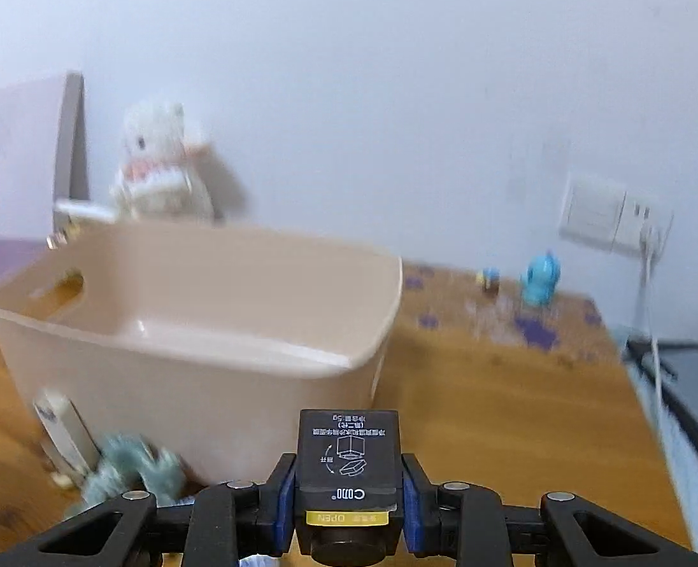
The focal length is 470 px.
(1) what is the distance from camera to pixel (596, 485) minus the distance to the small black box near (349, 460)
(in cm)
Solution: 18.9cm.
(2) Camera-to-pixel (194, 65) range? (in cm)
Solution: 63.3cm.
(3) Could you check which is nearer to the camera, pixel (118, 511) or the blue figurine near (541, 279)?
Solution: Pixel (118, 511).
(4) Is it more than 30cm from the camera to the wall socket near (616, 222)?
Solution: Yes.
(5) Guess how far pixel (188, 232) is from the lens. (in cm)
Solution: 42.0cm.
(6) Which object lies further away from the lens, pixel (597, 259) or pixel (437, 2)?
Solution: Pixel (597, 259).
(7) What's the distance to pixel (246, 422) from the camera position? (in cm)
Solution: 23.7cm.
(8) Please estimate how far pixel (194, 65) lies from the wall socket near (616, 222). (in cm)
Solution: 64.5cm.
